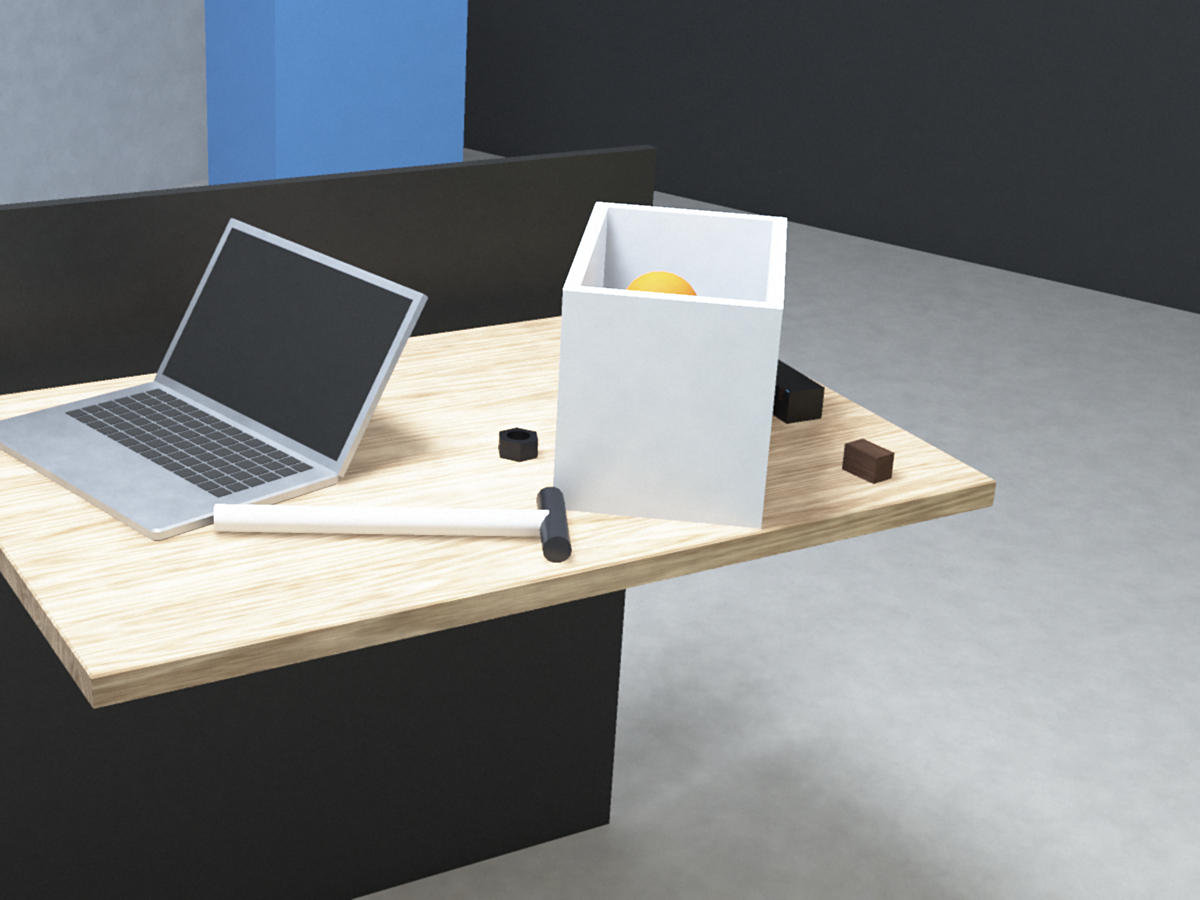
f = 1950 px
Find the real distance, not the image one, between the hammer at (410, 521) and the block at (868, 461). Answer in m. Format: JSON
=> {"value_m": 0.48}
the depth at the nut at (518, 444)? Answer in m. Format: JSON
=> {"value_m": 1.95}
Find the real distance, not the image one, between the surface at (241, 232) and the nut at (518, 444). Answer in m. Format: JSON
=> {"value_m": 0.39}
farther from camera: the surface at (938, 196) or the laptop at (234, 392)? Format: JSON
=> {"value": "surface at (938, 196)"}
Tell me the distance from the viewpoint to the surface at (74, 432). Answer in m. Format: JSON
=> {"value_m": 1.93}
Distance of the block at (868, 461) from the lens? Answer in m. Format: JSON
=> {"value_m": 1.96}
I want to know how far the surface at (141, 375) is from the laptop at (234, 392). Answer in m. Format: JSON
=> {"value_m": 0.25}
